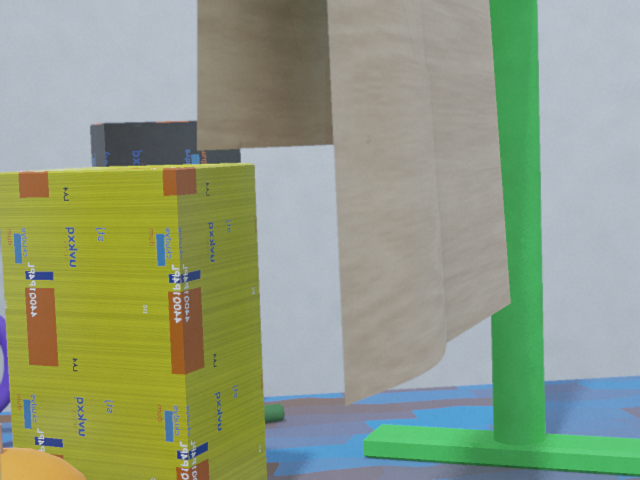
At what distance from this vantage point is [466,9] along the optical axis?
15.68 inches

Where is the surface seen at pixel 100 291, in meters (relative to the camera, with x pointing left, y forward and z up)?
(0.089, 0.461, -0.021)

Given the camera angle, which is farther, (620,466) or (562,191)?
(562,191)

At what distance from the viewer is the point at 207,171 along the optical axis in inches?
18.20

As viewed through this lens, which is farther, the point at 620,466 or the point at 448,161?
the point at 620,466

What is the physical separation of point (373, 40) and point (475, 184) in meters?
0.11

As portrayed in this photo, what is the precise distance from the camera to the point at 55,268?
18.47 inches

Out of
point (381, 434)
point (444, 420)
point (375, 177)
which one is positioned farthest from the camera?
point (444, 420)

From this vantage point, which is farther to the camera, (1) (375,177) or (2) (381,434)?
(2) (381,434)

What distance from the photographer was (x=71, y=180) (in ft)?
1.51

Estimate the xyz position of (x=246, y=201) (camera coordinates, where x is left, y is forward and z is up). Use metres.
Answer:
(0.032, 0.492, 0.017)

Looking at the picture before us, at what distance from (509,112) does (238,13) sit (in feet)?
0.92

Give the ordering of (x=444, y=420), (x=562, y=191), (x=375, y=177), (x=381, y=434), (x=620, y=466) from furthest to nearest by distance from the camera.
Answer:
(x=562, y=191) > (x=444, y=420) > (x=381, y=434) > (x=620, y=466) > (x=375, y=177)

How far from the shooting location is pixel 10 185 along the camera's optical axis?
1.558ft

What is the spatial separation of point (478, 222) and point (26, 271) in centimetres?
19.5

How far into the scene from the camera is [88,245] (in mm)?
461

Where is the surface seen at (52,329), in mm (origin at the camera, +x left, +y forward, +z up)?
(111, 473, -37)

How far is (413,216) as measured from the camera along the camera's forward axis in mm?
316

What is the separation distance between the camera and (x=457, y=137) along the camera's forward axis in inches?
14.80

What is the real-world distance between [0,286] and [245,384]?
2.88m

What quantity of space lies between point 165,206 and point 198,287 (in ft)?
0.12

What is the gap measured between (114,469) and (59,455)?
2.8 centimetres

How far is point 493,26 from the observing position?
0.56 m
